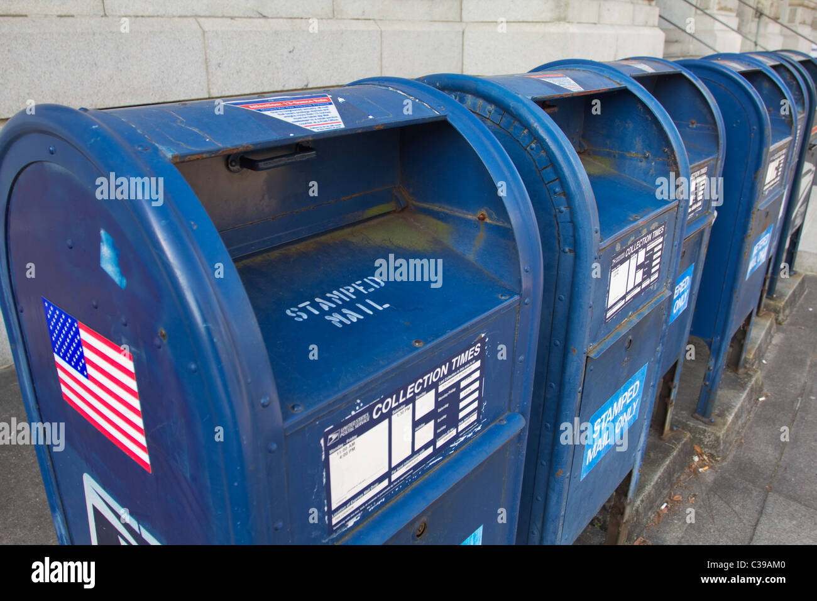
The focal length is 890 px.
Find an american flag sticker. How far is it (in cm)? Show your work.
Pixel: (98, 382)
Opposite edges: (44, 298), (149, 472)
Size in the image = √((149 - 44)² + (472 - 298)²) = 203 px
True size ≈ 23.0 cm
Depth = focal length × true size / size in the image = 890 × 23.0 / 203 = 100.8 cm
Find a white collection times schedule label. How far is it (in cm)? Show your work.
Pixel: (400, 434)
Opposite edges: (327, 500), (484, 358)
Size in the image = √((484 - 327)² + (500 - 358)²) = 212 px
True size ≈ 24.3 cm
Depth = focal length × true size / size in the image = 890 × 24.3 / 212 = 102.0 cm
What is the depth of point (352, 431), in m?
0.956
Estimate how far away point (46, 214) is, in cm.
99.0
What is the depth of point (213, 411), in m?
0.842
